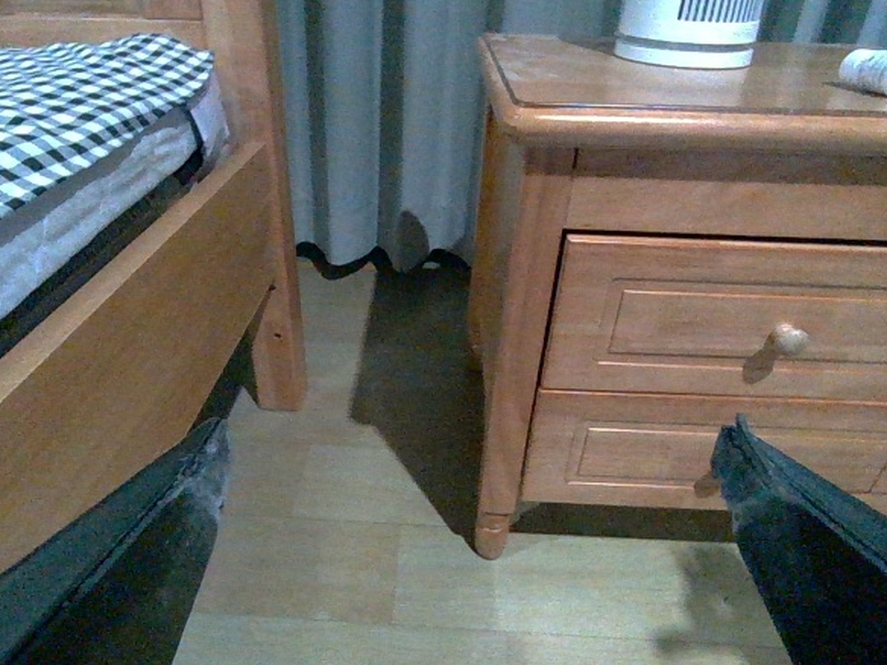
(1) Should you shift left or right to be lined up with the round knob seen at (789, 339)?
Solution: Right.
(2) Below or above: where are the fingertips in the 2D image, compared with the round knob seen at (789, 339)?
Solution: Below.
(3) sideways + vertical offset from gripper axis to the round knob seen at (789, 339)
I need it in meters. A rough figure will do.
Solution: 0.28m right, 0.17m down.
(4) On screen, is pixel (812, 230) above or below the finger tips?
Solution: Above.
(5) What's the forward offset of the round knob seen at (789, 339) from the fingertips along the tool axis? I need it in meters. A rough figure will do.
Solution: 0.31m.
